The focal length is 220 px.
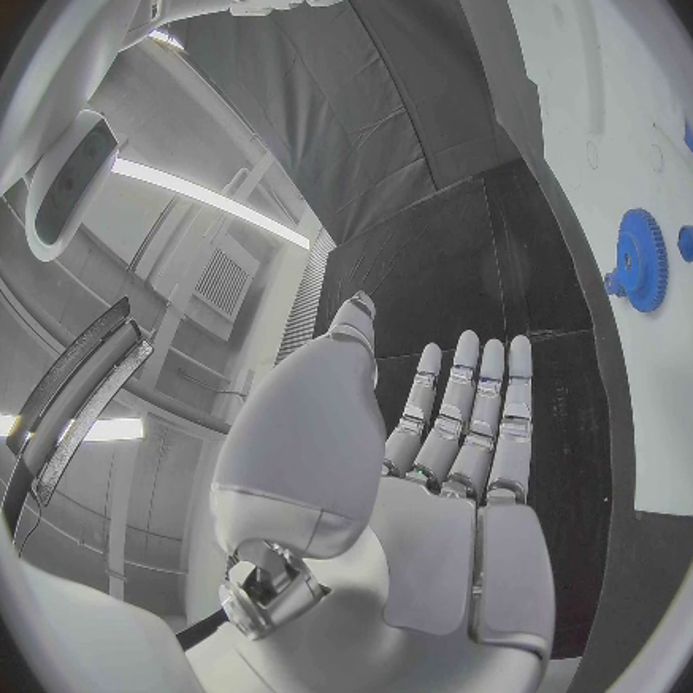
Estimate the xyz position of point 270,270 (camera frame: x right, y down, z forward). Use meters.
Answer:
(-0.853, -0.679, 2.255)

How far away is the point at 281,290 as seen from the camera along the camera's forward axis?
195.9 centimetres

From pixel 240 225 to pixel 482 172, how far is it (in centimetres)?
212.0

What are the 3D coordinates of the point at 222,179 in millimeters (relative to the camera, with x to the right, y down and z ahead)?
(-1260, -1333, 1719)

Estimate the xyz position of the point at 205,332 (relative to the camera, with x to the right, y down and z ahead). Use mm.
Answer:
(-1299, -108, 1734)

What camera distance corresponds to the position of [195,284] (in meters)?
1.494

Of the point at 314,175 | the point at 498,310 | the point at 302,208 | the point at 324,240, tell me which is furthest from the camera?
the point at 302,208

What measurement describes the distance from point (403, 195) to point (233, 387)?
1839 mm

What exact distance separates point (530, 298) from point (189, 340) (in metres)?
2.330

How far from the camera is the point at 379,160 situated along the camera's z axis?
95.3cm

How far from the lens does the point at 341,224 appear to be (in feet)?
4.288

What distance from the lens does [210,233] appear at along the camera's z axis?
1.588 meters

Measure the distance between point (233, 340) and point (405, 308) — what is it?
1.760 metres

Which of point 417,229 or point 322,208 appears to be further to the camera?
point 322,208

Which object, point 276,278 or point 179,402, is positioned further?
point 276,278

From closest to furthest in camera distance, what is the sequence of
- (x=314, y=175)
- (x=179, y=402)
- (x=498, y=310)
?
(x=498, y=310), (x=314, y=175), (x=179, y=402)

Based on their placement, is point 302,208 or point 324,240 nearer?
point 324,240

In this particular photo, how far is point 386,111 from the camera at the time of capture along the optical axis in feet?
2.499

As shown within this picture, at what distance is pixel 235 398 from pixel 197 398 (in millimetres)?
513

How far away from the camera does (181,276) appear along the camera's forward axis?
1.457 metres

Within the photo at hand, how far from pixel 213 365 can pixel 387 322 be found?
1.740m

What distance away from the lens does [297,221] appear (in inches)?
98.51

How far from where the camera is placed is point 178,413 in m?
1.258
